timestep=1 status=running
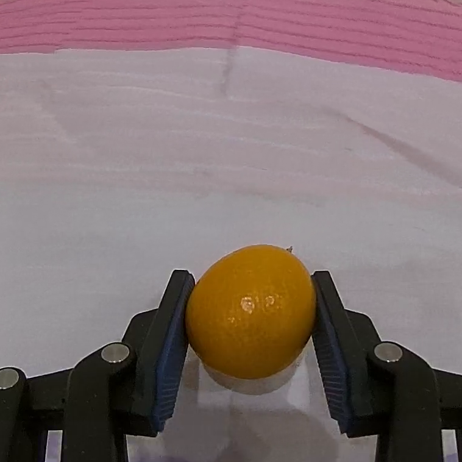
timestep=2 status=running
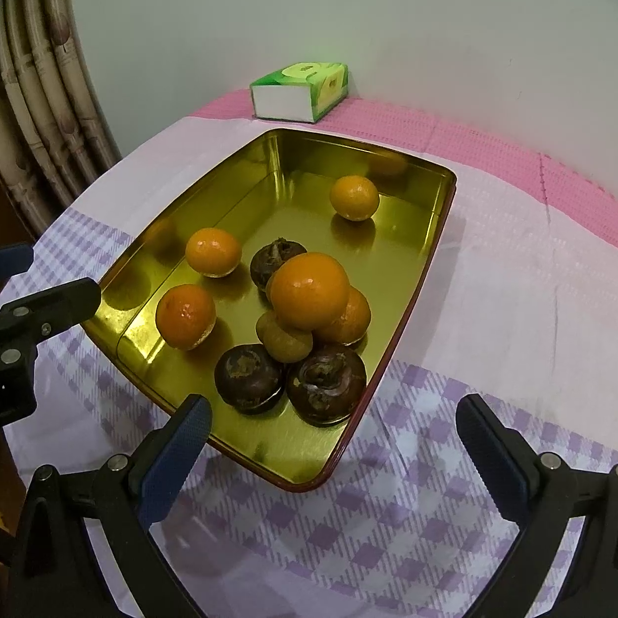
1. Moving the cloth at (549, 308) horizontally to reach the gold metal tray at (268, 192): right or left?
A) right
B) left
B)
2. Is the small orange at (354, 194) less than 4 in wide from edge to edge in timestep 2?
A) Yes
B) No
A)
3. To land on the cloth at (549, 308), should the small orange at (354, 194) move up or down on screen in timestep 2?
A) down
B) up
A)
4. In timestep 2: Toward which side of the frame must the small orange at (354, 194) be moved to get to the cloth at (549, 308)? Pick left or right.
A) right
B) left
A)
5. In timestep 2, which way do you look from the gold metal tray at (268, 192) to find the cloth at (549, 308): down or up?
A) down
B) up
A)
